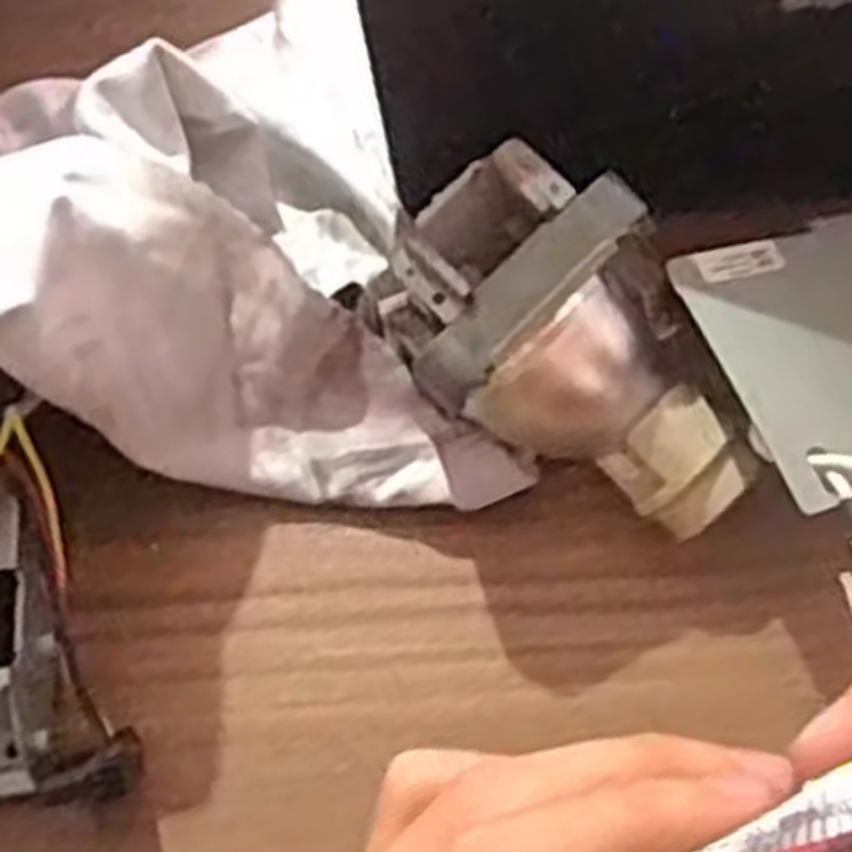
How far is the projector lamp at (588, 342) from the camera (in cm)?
30.2
